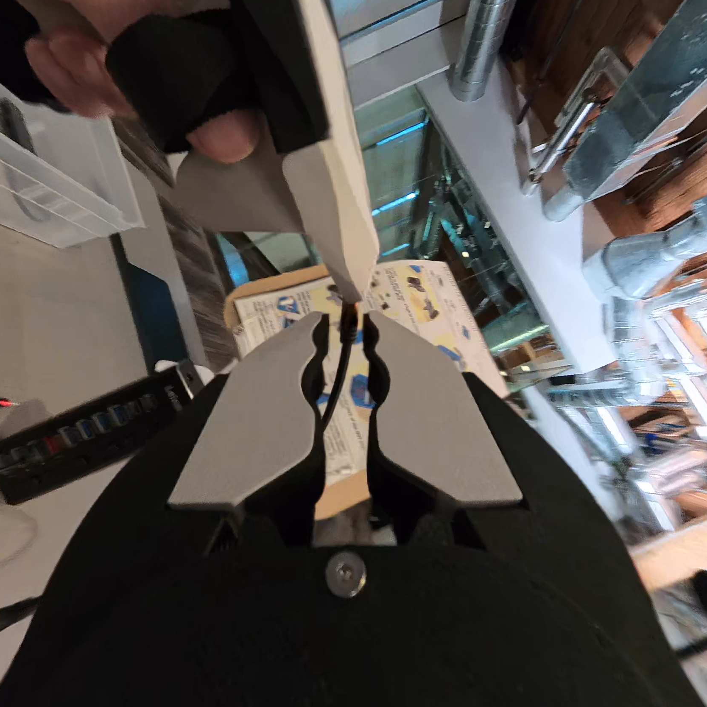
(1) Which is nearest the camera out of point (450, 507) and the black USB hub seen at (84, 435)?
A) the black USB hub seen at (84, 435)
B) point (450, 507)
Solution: B
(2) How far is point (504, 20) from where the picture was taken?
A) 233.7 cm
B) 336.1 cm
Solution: A
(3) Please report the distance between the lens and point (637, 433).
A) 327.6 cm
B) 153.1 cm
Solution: A
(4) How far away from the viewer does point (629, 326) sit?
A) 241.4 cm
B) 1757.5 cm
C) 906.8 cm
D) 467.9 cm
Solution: A
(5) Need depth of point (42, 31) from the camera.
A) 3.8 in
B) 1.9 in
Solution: A
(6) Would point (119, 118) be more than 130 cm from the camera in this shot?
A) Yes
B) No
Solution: A
